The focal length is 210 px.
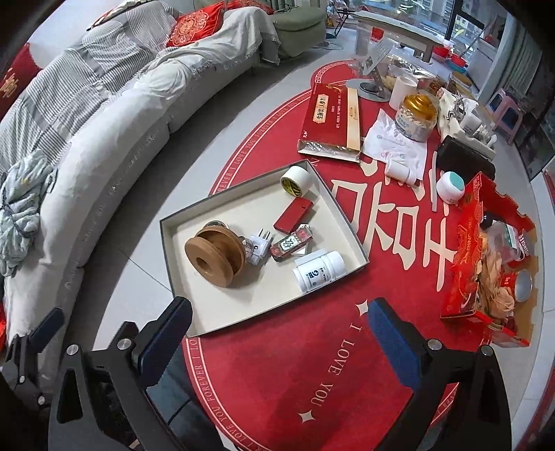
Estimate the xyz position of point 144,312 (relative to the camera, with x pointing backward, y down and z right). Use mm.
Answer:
(-729, 312, -565)

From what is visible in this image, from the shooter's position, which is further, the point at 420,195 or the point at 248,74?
the point at 248,74

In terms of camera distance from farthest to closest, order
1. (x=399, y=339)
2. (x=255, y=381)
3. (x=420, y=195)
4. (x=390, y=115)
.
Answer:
1. (x=390, y=115)
2. (x=420, y=195)
3. (x=255, y=381)
4. (x=399, y=339)

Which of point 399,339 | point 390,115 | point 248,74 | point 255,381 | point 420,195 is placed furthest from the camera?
point 248,74

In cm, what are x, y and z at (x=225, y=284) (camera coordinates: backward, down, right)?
(-28.5, 6.5, -7.5)

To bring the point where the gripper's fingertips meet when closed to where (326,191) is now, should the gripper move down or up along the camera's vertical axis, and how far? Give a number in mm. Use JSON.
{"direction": "up", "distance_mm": 111}

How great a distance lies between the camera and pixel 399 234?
0.332 m

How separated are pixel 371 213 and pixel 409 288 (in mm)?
146

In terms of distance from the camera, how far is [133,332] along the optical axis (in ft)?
0.345

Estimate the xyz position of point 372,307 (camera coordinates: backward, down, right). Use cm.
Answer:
(-10.6, 3.9, 5.1)

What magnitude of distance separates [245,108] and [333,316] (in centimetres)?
126.0

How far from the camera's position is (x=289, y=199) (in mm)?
367

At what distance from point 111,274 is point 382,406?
1.131m

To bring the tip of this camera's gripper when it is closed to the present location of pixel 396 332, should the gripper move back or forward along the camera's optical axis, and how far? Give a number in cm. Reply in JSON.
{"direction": "back", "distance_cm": 5.2}

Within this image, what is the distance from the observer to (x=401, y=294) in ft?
0.967

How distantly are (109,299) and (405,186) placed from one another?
119.6 centimetres

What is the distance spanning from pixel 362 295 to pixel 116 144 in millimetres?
927

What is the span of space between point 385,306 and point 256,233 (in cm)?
26.9

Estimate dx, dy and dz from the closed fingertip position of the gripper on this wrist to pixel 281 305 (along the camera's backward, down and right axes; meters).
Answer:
(-0.143, 0.053, 0.001)

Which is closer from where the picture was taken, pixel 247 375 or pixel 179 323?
pixel 179 323

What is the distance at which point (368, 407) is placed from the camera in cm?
23.1

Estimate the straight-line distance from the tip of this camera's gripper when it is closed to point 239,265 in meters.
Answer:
0.173

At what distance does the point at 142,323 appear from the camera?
2.321 feet

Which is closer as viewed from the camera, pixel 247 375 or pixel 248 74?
pixel 247 375

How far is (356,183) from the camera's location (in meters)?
0.374

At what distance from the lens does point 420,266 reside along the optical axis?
30.7 centimetres

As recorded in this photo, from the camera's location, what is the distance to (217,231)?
0.918 ft
